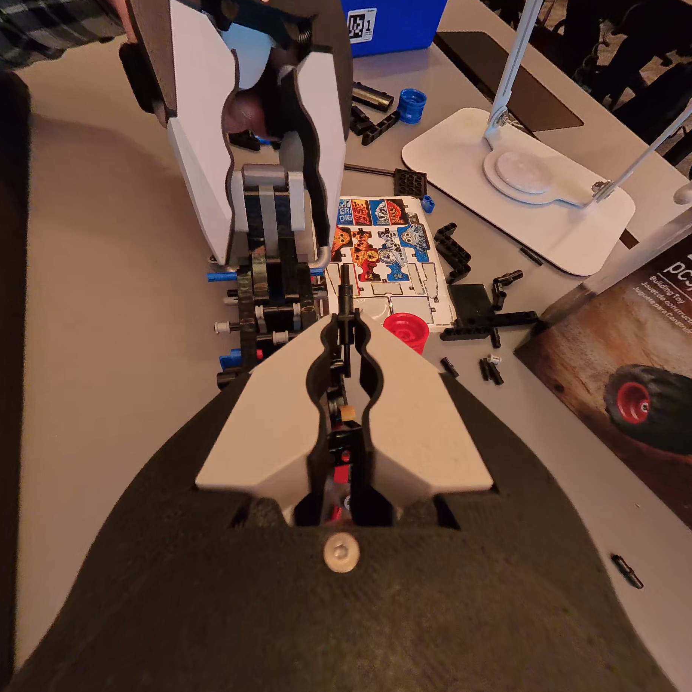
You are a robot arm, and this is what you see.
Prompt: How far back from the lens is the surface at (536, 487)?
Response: Around 6.4 centimeters

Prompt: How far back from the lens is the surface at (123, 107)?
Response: Around 29.2 centimeters

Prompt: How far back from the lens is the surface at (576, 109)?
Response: Around 41.0 centimeters

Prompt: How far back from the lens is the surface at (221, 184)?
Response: Around 14.4 centimeters

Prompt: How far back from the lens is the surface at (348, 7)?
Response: Around 34.1 centimeters

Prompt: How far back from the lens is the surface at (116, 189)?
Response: Around 24.7 centimeters

